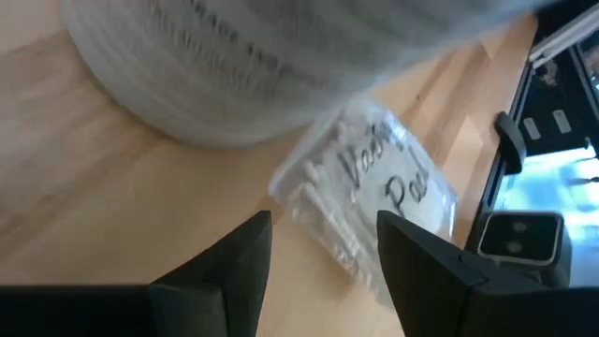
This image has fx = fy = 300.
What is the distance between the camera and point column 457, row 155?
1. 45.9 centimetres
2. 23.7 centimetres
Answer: 2.
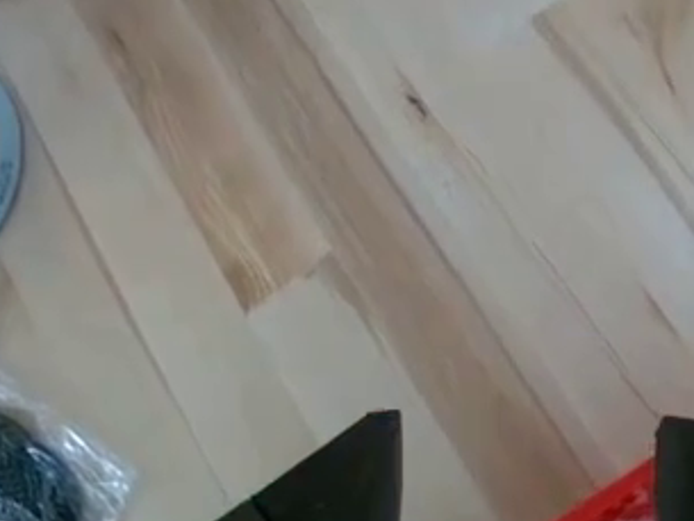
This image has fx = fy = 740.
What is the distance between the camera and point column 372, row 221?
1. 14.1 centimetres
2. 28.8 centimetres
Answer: 2.
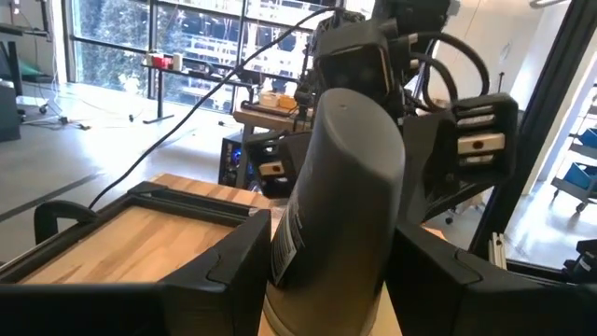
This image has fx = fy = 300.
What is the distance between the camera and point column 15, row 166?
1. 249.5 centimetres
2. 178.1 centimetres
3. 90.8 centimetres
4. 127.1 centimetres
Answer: 1.
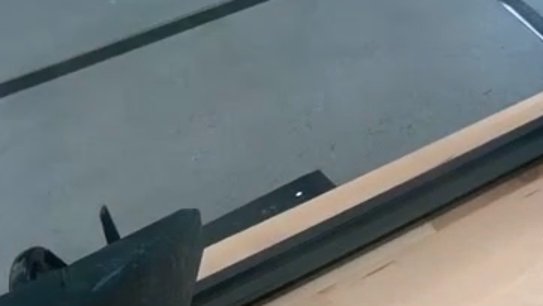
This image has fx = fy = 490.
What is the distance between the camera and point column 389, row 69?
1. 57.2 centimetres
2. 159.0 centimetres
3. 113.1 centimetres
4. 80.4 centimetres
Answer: 2.
